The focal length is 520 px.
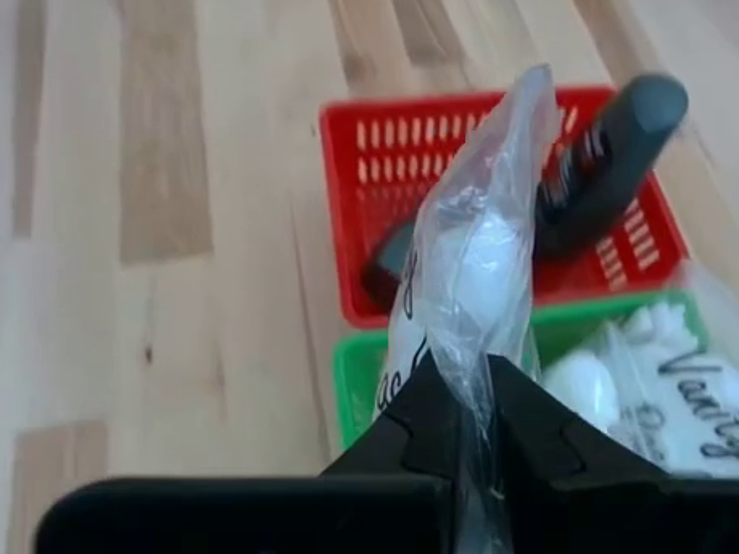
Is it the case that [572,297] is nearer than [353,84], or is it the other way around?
[572,297]

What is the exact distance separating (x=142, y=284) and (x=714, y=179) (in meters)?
0.33

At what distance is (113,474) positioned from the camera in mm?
235

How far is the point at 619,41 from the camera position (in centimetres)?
35.2

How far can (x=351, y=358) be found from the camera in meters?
0.20

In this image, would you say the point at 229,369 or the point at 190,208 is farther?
the point at 190,208

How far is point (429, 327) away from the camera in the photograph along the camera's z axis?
104 mm

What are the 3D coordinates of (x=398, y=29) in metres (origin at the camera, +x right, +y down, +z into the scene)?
(0.020, -0.166, 0.351)

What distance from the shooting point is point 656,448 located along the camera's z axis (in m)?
0.18

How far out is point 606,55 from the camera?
0.35 meters

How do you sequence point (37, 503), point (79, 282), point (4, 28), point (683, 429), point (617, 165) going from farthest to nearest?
1. point (4, 28)
2. point (79, 282)
3. point (37, 503)
4. point (617, 165)
5. point (683, 429)

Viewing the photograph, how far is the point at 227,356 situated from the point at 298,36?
0.22m

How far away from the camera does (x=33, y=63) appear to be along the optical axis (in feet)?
1.08

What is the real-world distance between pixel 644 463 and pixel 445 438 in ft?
0.08

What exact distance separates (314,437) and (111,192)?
0.566 feet

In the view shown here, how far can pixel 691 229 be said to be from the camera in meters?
0.29

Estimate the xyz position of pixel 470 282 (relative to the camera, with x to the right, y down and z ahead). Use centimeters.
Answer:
(2.1, 0.1, 10.6)

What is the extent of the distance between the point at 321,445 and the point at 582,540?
203 millimetres

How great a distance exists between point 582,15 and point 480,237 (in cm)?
33.4

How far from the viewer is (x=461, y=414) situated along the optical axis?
7.7 cm

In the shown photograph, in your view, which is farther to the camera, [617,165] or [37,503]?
[37,503]

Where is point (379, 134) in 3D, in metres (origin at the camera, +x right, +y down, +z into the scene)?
(0.005, -0.071, 0.263)

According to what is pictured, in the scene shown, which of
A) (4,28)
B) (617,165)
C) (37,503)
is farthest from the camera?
(4,28)
